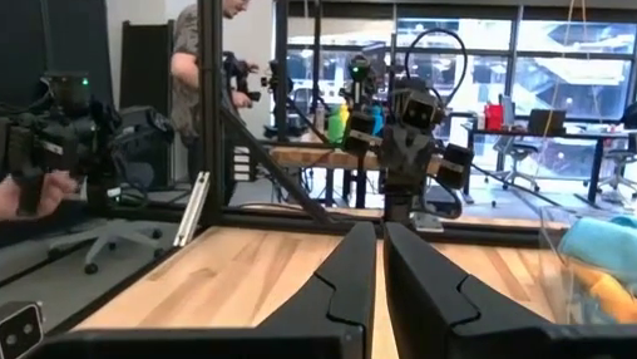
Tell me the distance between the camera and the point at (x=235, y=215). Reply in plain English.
The depth is 2.7ft.

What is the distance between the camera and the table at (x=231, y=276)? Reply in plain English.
That's 2.0ft.

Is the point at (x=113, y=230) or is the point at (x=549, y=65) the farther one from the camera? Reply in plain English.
The point at (x=549, y=65) is further.

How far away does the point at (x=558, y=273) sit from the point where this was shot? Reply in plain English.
Somewhere near 1.6ft.

